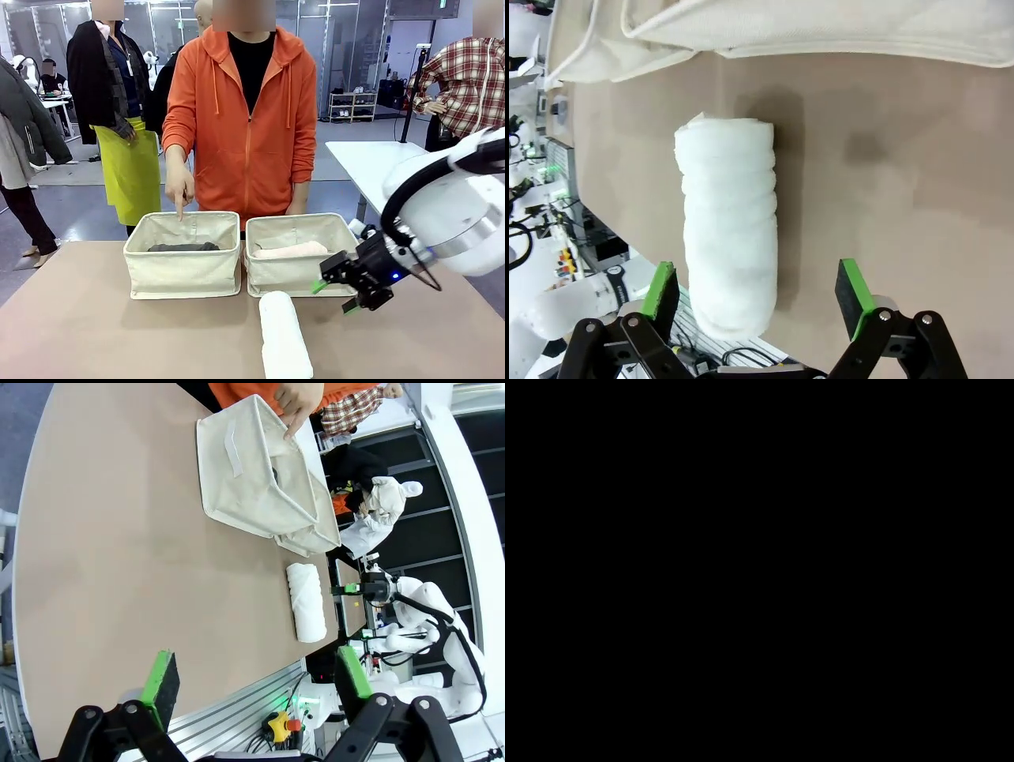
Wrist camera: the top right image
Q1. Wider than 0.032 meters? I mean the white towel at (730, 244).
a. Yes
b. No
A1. a.

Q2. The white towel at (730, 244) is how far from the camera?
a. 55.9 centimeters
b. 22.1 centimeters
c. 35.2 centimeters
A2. b.

